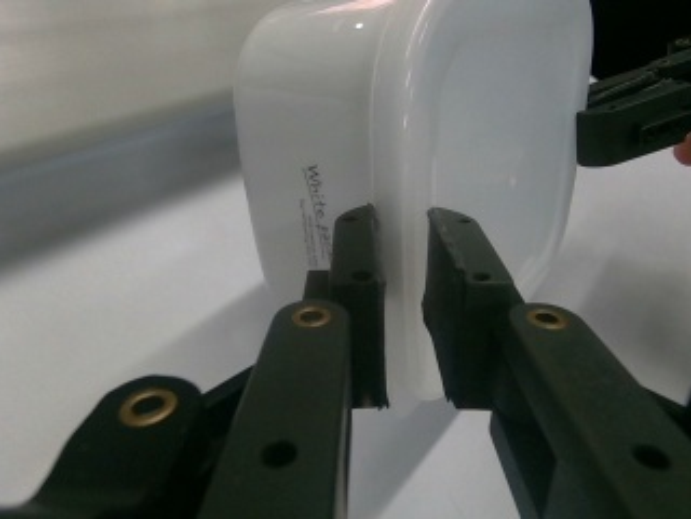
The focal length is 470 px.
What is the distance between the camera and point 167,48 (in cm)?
25.2

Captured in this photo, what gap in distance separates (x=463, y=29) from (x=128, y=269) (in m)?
0.152

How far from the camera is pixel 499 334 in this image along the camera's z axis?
0.257 feet

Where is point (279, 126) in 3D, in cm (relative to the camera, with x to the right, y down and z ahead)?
(-1.9, -3.8, 13.6)

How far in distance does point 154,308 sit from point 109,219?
0.046 meters

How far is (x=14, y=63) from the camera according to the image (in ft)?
0.700

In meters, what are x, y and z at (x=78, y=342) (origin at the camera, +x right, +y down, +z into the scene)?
(-0.094, 0.029, 0.170)

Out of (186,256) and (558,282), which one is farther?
(558,282)

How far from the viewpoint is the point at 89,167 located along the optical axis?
21.4 cm

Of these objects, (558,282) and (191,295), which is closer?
(191,295)

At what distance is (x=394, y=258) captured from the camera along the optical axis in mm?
118

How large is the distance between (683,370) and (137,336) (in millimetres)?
294

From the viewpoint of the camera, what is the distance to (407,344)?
0.413 feet

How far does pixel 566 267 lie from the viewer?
28.2 centimetres

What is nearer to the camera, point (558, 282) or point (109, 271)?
point (109, 271)

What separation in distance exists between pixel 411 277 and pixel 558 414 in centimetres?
6.5

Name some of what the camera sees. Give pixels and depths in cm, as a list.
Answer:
- container (411, 184): 11.1 cm

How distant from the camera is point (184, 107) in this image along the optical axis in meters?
0.241
